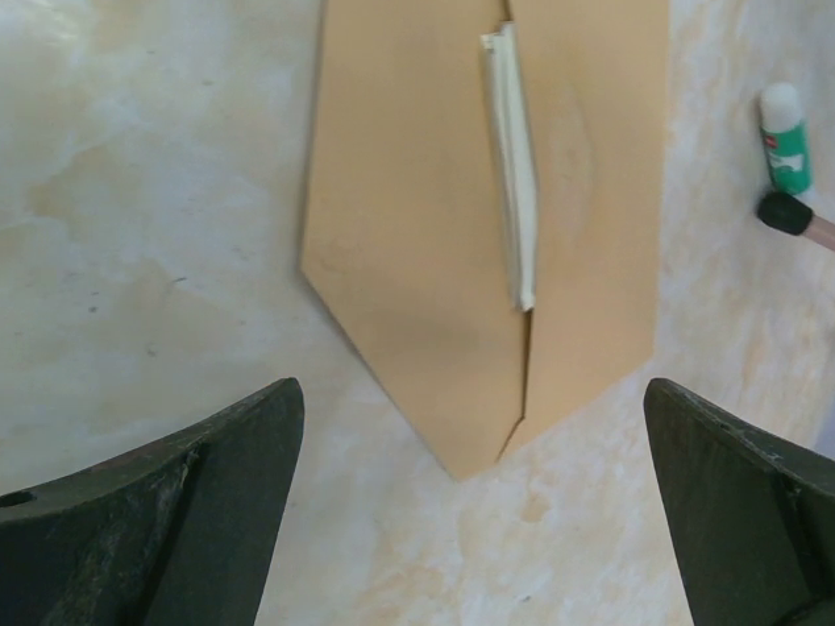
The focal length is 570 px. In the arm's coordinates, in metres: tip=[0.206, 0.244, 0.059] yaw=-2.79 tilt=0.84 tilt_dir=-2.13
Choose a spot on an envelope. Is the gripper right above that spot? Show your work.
Envelope: pixel (486, 369)
Spot straight below the gripper: (378, 335)
Gap right in the picture ≈ 0.045 m
Gap up in the picture ≈ -0.027 m
Picture right, in the arm's axes = (cos(yaw), sin(yaw)) = (cos(-2.79), sin(-2.79)) = (-0.939, -0.344)
Picture up, in the arm's axes = (-sin(yaw), cos(yaw)) = (0.344, -0.939)
Move = gap right × picture right + gap up × picture up = 0.045 × (-0.939, -0.344) + (-0.027) × (0.344, -0.939) = (-0.052, 0.010) m
Target = tip + move = (0.206, 0.244) + (-0.052, 0.010) = (0.154, 0.254) m
Length of the move = √((-0.052)² + 0.010²) = 0.053 m
Lined up (within 0.02 m)? 0.053 ≥ 0.02, so no
